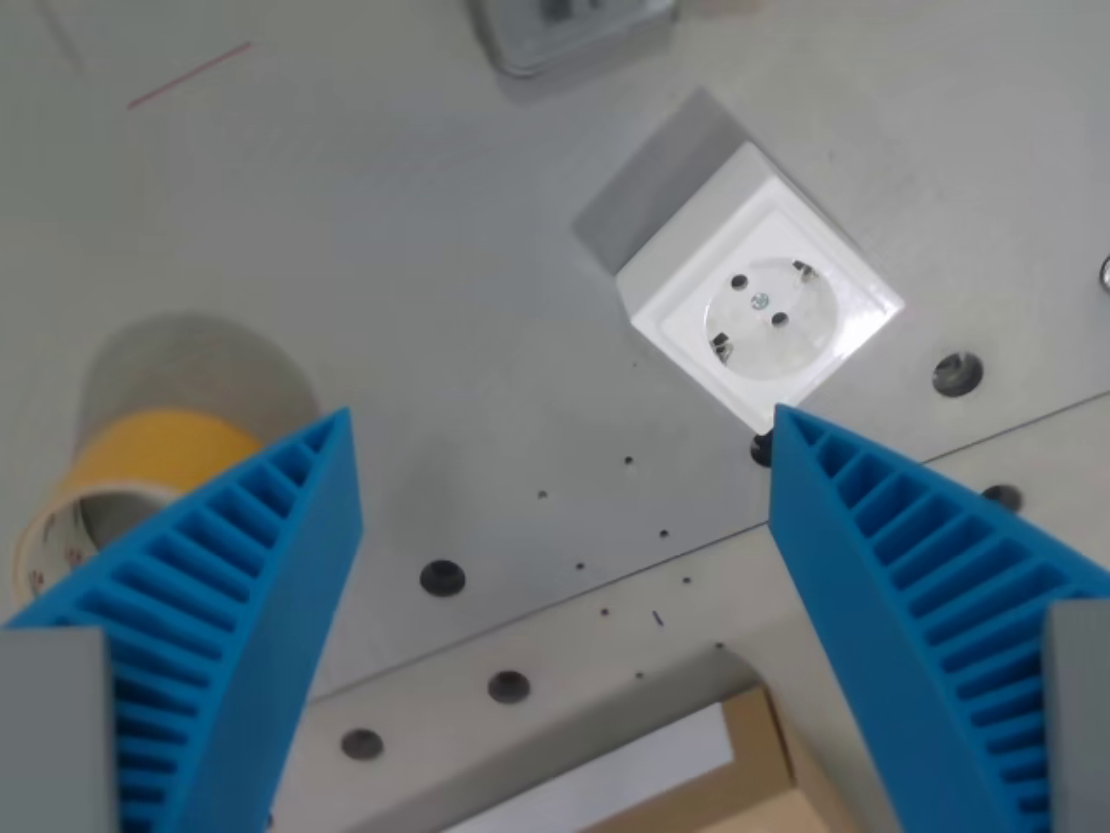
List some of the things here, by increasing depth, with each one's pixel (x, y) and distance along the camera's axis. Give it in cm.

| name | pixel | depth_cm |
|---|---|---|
| white power socket | [748, 288] | 33.6 |
| yellow tape roll | [155, 459] | 35.1 |
| cardboard box | [772, 783] | 39.7 |

